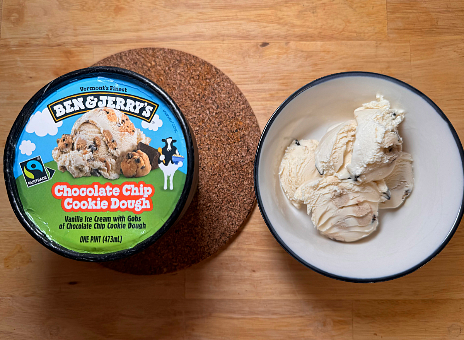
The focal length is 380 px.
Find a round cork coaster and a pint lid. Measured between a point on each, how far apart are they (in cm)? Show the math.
Round cork coaster: pixel (215, 152), depth ≈ 26.2 cm
Pint lid: pixel (99, 164), depth ≈ 20.4 cm
Difference in the image plane ≈ 5.9 cm
Depth difference = 26.2 − 20.4 = 5.8 cm
Straight-line distance = √(difference in the image plane² + depth difference²) = √(5.9² + 5.8²) = 8.3 cm
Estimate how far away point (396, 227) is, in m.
0.228
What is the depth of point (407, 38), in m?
0.270
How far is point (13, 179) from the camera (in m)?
0.207
